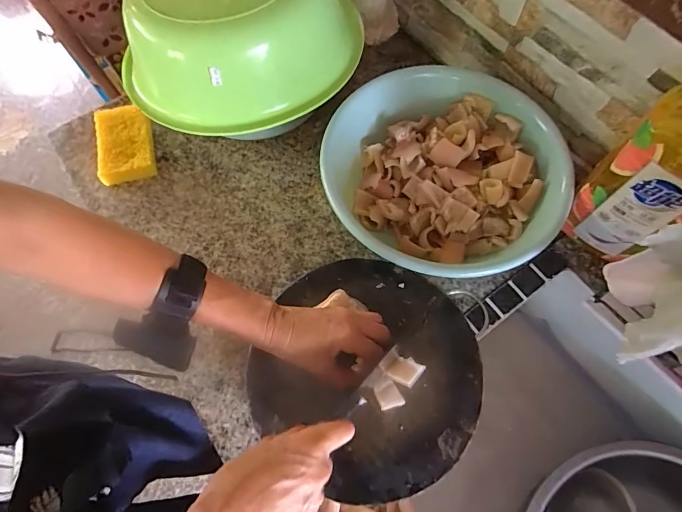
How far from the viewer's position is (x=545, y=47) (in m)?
0.504

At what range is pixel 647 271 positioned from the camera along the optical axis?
14.83 inches

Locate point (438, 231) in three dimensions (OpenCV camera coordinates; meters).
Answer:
(0.127, -0.032, 0.527)

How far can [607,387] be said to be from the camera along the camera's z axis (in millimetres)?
605

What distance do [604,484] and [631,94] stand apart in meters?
0.491

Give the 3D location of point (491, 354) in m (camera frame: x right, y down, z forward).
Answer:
(0.261, 0.170, 0.701)

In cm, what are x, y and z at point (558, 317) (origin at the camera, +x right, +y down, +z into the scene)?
(34.3, 9.7, 63.9)

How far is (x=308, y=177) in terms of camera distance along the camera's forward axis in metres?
0.597

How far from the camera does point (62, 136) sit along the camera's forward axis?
614mm

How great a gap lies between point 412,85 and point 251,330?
0.400 m

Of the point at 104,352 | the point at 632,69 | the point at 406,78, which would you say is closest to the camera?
the point at 632,69

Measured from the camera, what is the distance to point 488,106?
548 millimetres

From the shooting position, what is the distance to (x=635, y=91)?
438mm

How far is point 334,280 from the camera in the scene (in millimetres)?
495

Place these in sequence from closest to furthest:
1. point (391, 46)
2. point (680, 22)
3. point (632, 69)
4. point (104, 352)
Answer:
point (680, 22)
point (632, 69)
point (104, 352)
point (391, 46)

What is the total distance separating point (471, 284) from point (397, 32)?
463mm

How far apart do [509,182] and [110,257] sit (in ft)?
1.478

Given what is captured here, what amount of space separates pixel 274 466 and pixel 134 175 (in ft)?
1.507

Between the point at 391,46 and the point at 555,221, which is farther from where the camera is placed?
the point at 391,46

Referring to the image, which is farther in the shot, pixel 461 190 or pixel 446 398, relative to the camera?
pixel 461 190

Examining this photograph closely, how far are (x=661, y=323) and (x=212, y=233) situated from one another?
512mm

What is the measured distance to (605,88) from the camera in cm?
46.4

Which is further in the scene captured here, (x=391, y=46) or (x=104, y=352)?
(x=391, y=46)
